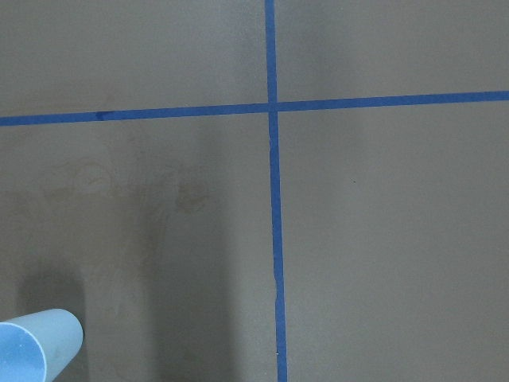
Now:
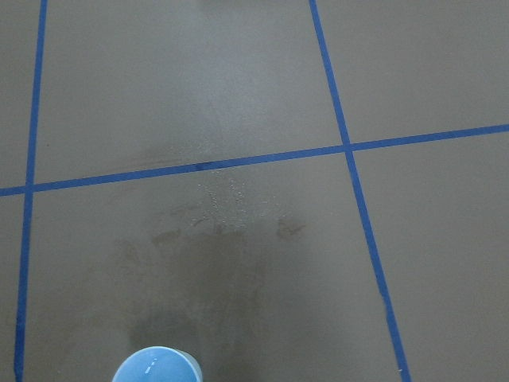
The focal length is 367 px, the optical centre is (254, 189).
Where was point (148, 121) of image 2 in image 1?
[47, 54]
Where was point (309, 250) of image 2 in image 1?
[209, 223]
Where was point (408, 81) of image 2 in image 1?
[364, 27]
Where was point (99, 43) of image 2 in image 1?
out of view
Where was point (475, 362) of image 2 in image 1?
[359, 357]
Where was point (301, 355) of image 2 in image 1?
[183, 327]
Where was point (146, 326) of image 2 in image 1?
[35, 282]
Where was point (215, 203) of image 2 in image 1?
[113, 160]
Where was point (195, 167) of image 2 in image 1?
[95, 116]
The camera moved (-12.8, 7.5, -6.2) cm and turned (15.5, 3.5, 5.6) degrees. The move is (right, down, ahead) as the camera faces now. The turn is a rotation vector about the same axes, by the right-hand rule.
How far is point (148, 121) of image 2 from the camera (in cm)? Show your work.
Same point in image 1: (47, 54)
Lens distortion: small
With the camera's turn undone = (47, 54) rotated by (-15.5, -3.5, -5.6) degrees = (21, 177)
Shift in x = 21 − 148 = -127 px
Pixels from centre = 21 − 254 = -233 px
Depth = (focal length × move right − pixels from centre × move ahead) / shift = (367 × (-12.8) − (-233) × (-6.2)) / (-127) = (-4697.6 − 1444.6) / (-127) = -6142.2 / (-127) = 48.4 cm
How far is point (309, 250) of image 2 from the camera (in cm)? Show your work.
Same point in image 1: (209, 223)
Lens distortion: small
With the camera's turn undone = (209, 223) rotated by (-15.5, -3.5, -5.6) degrees = (191, 335)
Shift in x = 191 − 309 = -118 px
Pixels from centre = 191 − 254 = -63 px
Depth = (focal length × move right − pixels from centre × move ahead) / shift = (367 × (-12.8) − (-63) × (-6.2)) / (-118) = (-4697.6 − 390.6) / (-118) = -5088.2 / (-118) = 43.1 cm
